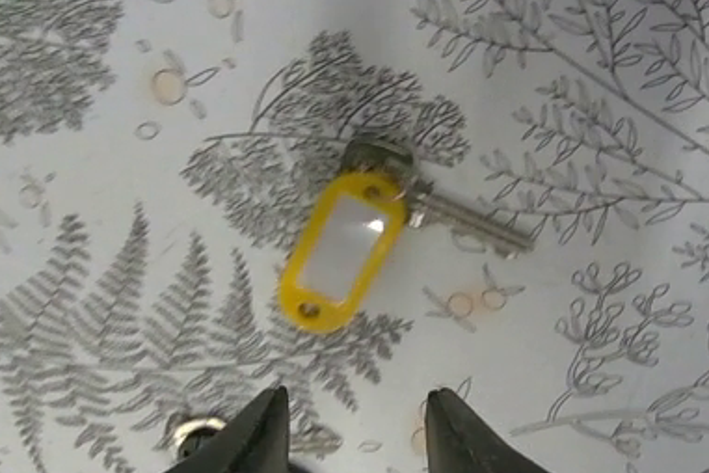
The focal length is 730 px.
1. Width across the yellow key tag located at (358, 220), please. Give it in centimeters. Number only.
2.2
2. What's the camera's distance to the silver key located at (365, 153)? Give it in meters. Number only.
0.184
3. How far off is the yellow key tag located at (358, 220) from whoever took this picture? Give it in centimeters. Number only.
18.7
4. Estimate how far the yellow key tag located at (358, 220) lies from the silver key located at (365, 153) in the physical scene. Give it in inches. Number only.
0.7
